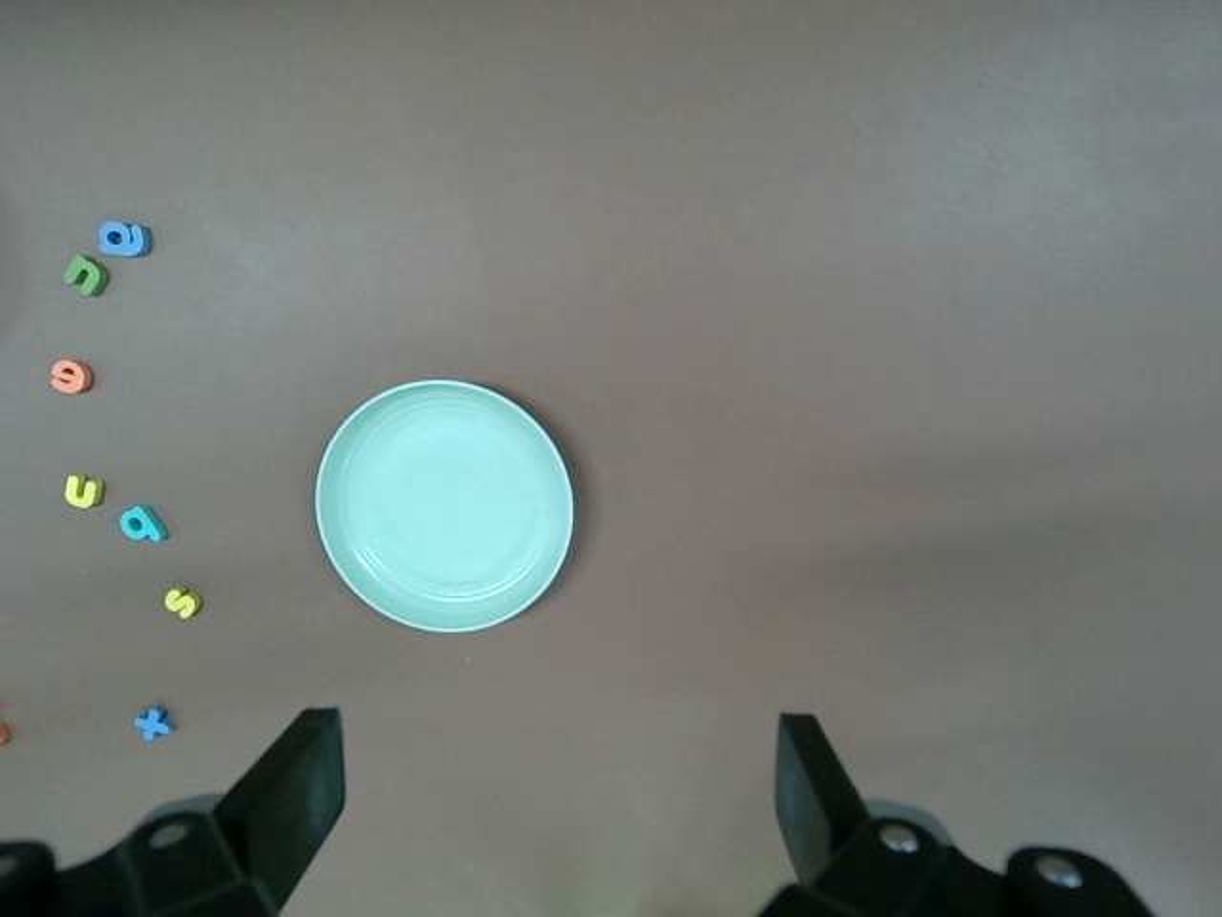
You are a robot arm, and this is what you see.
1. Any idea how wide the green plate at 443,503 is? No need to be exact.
About 8 inches, judging by the image.
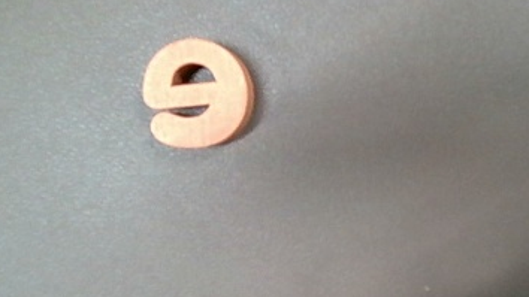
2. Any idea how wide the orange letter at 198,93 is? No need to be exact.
About 1 inch, judging by the image.
